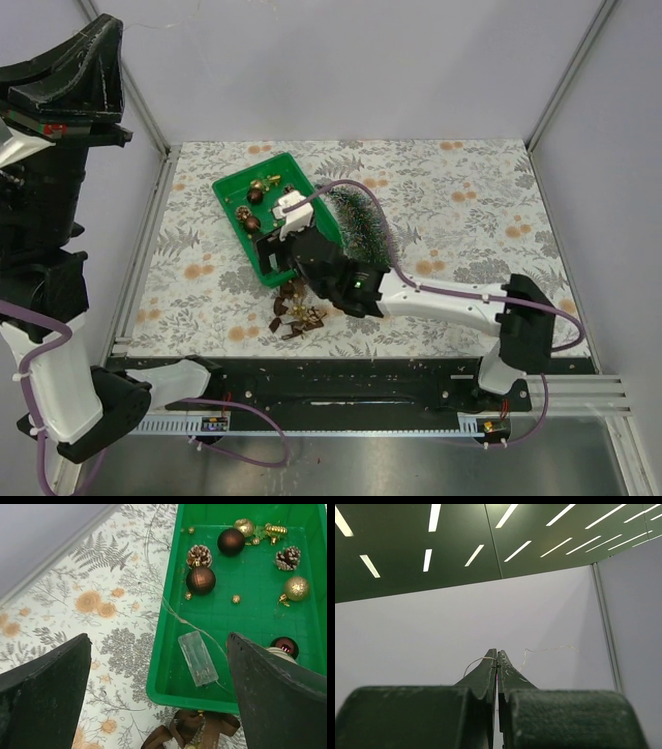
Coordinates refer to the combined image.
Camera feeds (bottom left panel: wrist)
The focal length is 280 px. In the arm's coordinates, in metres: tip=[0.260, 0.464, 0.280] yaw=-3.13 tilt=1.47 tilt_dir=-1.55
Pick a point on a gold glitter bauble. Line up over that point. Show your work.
Gold glitter bauble: at (296, 588)
Spot straight below the gripper: (189, 729)
Gap right in the image: about 0.175 m
Gap up in the image: about 0.186 m
Image right, in the arm's axes = (cos(yaw), sin(yaw)) = (cos(-3.13), sin(-3.13)) = (-1.000, -0.012)
Image up, in the arm's axes = (-sin(yaw), cos(yaw)) = (0.012, -1.000)
Move = gap right * image right + gap up * image up = 0.175 * (-1.000, -0.012) + 0.186 * (0.012, -1.000) = (-0.173, -0.188) m
Target = tip + move = (0.260, 0.464) + (-0.173, -0.188) = (0.087, 0.276) m
Distance to move = sqrt((-0.173)^2 + (-0.188)^2) = 0.255 m
Lined up before the move (within 0.02 m)? 0.255 >= 0.02, so no
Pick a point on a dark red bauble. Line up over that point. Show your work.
Dark red bauble: at (284, 645)
Spot straight below the gripper: (189, 729)
Gap right in the image: about 0.136 m
Gap up in the image: about 0.096 m
Image right, in the arm's axes = (cos(yaw), sin(yaw)) = (cos(-3.13), sin(-3.13)) = (-1.000, -0.012)
Image up, in the arm's axes = (-sin(yaw), cos(yaw)) = (0.012, -1.000)
Move = gap right * image right + gap up * image up = 0.136 * (-1.000, -0.012) + 0.096 * (0.012, -1.000) = (-0.135, -0.098) m
Target = tip + move = (0.260, 0.464) + (-0.135, -0.098) = (0.125, 0.366) m
Distance to move = sqrt((-0.135)^2 + (-0.098)^2) = 0.167 m
Lined up before the move (within 0.02 m)? 0.167 >= 0.02, so no
